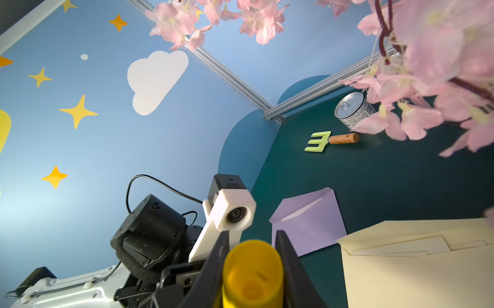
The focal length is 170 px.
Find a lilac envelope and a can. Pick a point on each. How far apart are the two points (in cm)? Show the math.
Lilac envelope: at (307, 215), depth ≈ 43.6 cm
Can: at (354, 109), depth ≈ 41.7 cm
Difference in the image plane ≈ 26.7 cm
Depth difference = 43.6 - 41.7 = 1.9 cm
Distance = √(difference in the image plane² + depth difference²) = √(26.7² + 1.9²) = 26.8 cm
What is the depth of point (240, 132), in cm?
80.2
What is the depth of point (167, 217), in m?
0.214
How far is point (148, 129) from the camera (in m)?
0.653
